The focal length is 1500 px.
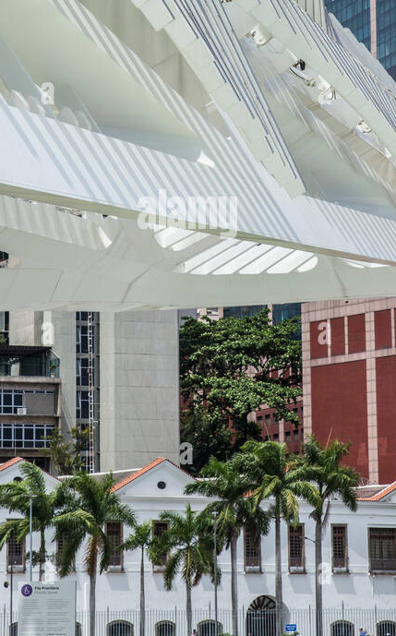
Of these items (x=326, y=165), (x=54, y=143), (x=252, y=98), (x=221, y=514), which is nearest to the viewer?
(x=54, y=143)

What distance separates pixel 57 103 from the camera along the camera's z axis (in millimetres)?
17667

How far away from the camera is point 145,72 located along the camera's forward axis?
1783 centimetres

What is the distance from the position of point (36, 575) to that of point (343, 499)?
12.7 meters

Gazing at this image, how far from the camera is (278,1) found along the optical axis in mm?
21282

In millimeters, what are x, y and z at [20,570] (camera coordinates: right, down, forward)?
(-7098, 10117, 60595)

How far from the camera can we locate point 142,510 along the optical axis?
63.2m

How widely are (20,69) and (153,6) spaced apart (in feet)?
6.10

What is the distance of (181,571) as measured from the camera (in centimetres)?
6115

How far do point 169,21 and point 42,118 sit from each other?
2.33 m

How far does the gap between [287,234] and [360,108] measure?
164 inches

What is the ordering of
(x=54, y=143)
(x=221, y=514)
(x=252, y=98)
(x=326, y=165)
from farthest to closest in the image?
(x=221, y=514), (x=326, y=165), (x=252, y=98), (x=54, y=143)

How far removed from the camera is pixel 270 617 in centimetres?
6292

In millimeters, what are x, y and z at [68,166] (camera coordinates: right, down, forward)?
(-1344, -1574, 15573)

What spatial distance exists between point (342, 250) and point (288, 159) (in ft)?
5.88

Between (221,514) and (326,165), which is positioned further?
(221,514)

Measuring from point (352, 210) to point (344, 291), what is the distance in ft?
14.2

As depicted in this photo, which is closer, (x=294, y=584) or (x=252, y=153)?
(x=252, y=153)

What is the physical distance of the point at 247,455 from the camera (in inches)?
2153

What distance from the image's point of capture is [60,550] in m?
53.9

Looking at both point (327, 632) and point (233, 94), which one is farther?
point (327, 632)

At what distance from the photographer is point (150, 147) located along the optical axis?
704 inches

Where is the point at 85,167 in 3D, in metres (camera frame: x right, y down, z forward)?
(-1.19, -1.59, 15.86)
